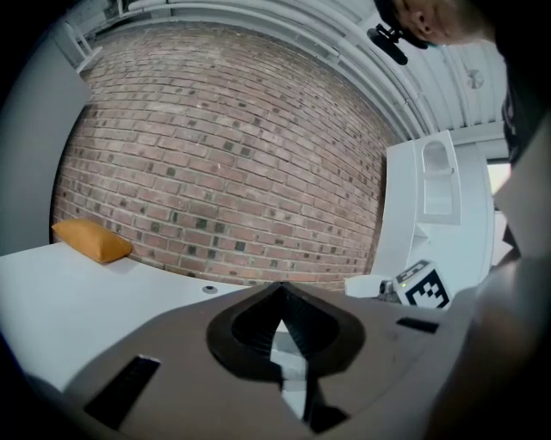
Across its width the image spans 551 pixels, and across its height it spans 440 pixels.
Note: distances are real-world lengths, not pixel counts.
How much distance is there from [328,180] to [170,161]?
2.568 ft

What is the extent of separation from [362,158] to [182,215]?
115.9 cm

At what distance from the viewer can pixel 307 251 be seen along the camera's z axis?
2.191ft

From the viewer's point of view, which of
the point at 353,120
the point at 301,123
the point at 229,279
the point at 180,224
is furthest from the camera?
the point at 353,120

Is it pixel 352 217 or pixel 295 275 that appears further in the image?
pixel 352 217

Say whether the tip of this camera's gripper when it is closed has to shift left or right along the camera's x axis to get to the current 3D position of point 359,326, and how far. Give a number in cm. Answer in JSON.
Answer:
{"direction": "right", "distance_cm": 2.6}

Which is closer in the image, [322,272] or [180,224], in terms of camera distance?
[180,224]

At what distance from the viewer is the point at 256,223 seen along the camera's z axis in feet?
1.852

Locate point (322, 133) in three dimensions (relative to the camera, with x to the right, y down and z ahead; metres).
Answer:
(0.271, -0.509, 0.666)

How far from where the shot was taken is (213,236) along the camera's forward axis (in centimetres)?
50.2

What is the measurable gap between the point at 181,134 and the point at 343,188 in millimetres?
902

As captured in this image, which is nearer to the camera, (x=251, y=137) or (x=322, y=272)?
(x=251, y=137)

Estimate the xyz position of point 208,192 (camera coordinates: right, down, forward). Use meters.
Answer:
(-0.277, -0.106, 0.487)

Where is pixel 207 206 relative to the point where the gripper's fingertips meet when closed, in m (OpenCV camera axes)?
(-0.291, -0.103, 0.378)

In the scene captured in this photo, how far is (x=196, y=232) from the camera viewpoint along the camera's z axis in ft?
1.568

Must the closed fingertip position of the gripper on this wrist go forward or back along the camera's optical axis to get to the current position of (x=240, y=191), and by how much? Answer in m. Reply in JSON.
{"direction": "forward", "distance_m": 0.422}

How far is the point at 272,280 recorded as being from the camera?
0.601 m

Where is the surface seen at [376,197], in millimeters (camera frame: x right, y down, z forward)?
(798, -174, 880)

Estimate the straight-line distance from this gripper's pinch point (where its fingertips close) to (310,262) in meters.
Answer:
0.623

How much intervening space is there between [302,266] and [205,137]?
0.782 metres

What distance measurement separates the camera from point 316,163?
658 millimetres

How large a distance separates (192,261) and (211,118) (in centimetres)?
63.9

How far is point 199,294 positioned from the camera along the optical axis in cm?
37.5

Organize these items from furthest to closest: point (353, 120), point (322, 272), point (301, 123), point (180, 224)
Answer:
point (353, 120) → point (322, 272) → point (301, 123) → point (180, 224)

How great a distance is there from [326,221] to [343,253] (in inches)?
10.29

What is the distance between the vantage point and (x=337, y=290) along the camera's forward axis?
780mm

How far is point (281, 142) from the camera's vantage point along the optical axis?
1.909ft
